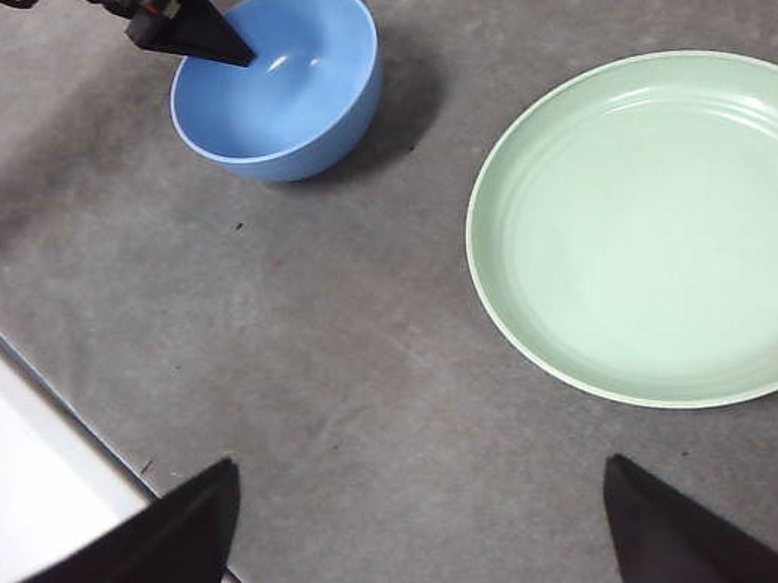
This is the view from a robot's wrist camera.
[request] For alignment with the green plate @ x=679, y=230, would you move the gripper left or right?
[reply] right
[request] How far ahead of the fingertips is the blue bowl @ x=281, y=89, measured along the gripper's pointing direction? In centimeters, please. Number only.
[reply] 38.8
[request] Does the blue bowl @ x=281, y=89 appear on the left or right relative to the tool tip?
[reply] left
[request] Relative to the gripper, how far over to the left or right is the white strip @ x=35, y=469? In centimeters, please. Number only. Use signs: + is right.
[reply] -23.0
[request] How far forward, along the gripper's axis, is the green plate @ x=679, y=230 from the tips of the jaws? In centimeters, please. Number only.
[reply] 24.1
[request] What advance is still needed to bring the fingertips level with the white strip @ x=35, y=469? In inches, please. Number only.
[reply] 9.5
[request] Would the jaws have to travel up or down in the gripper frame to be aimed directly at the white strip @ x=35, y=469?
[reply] down
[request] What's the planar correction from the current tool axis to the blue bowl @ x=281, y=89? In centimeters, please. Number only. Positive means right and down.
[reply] -9.7, -5.0
